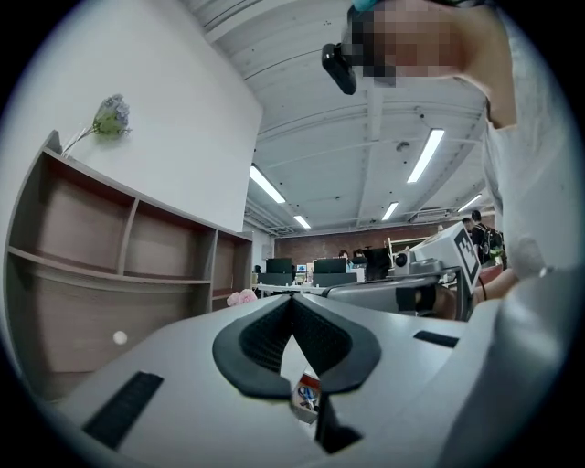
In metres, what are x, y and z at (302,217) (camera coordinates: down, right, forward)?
(-0.396, 0.332, 3.939)

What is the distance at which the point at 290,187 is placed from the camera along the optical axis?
3.01 m

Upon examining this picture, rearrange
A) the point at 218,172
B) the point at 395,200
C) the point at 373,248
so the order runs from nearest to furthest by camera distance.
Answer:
the point at 218,172, the point at 395,200, the point at 373,248

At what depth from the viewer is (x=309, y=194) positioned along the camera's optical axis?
3.29 m

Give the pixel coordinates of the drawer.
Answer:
[308,394]

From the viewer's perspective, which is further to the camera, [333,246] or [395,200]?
[333,246]

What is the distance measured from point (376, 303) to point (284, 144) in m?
2.28

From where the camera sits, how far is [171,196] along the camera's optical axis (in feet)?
1.52

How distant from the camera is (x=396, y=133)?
149.8cm

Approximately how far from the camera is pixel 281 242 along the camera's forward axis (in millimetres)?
5417

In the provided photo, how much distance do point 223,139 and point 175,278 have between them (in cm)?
84.8

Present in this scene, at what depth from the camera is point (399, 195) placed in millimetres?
3067

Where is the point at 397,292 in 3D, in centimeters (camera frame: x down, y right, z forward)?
(4.6, 8.1, 8.4)

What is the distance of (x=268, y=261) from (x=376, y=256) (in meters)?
3.52

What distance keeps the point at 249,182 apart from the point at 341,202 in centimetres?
242.9

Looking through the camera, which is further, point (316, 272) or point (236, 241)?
point (316, 272)

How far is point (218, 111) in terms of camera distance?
0.69 meters

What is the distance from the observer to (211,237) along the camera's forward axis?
0.52 m
